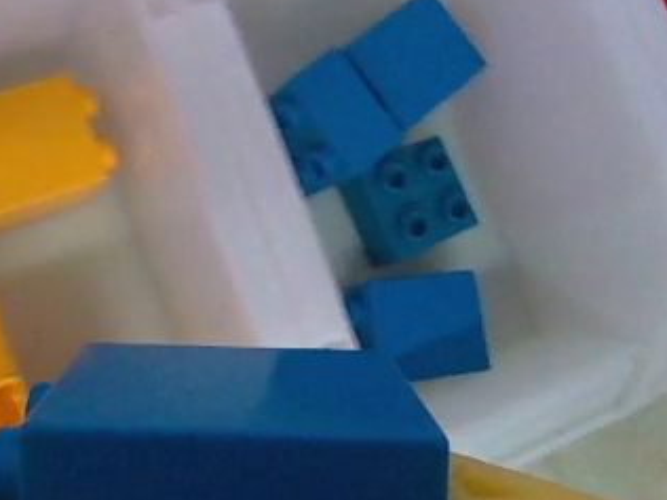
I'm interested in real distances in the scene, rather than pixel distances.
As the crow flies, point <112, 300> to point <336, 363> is 167 mm.
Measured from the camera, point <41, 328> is 235 mm away.
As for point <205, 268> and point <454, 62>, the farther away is point <454, 62>.
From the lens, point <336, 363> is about 90 mm away.
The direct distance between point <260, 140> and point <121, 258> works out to 80 mm.
